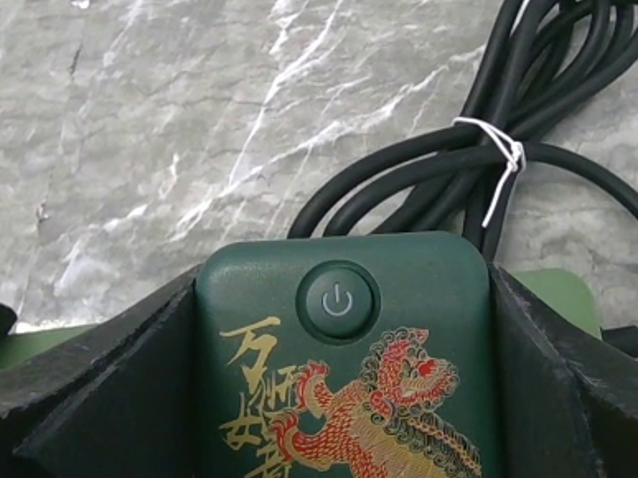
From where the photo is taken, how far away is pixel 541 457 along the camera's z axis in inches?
3.73

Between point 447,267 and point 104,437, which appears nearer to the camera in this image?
point 104,437

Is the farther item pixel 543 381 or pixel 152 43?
pixel 152 43

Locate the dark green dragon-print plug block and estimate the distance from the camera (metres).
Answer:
(350, 388), 0.113 metres

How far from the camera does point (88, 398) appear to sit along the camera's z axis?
0.282ft

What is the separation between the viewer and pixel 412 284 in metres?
0.115

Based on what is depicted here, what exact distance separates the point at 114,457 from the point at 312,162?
0.578 feet

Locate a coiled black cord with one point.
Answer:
(538, 116)

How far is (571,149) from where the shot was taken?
24.4cm

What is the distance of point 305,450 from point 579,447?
0.166 ft

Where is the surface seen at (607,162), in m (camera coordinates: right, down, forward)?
(0.111, -0.029, 0.240)

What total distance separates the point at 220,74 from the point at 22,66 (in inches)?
3.57

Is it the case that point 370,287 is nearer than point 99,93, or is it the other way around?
point 370,287

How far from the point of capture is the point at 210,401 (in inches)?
4.64

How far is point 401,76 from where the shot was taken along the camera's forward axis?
0.865 ft

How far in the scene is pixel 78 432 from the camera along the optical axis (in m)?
0.084

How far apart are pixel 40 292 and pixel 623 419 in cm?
23.9

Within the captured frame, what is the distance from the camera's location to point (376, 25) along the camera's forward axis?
0.273 m

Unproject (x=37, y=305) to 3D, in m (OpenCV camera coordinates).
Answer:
(-0.108, 0.025, 0.258)
